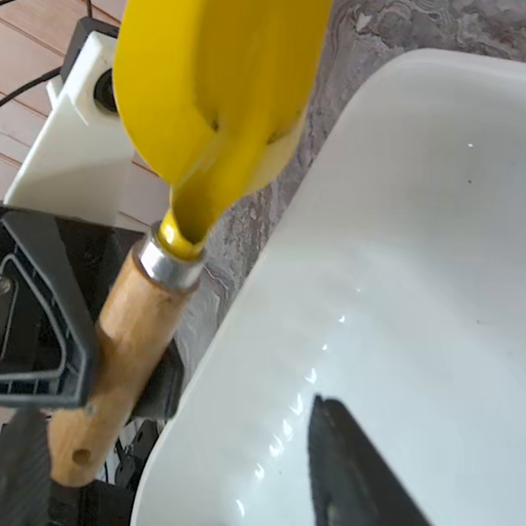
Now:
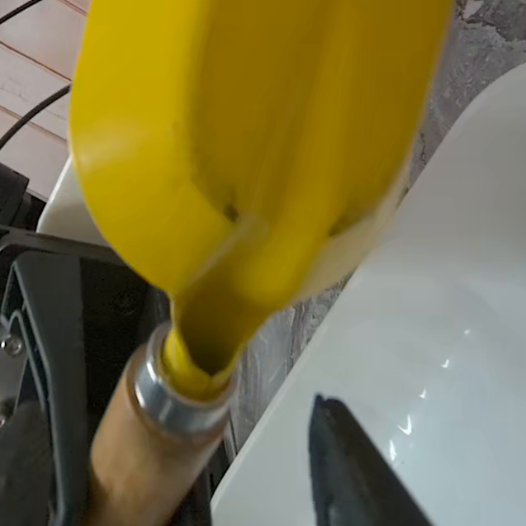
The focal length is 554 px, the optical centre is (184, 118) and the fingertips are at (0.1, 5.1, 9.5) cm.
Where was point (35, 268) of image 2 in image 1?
[20, 222]
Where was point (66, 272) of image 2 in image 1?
[46, 224]
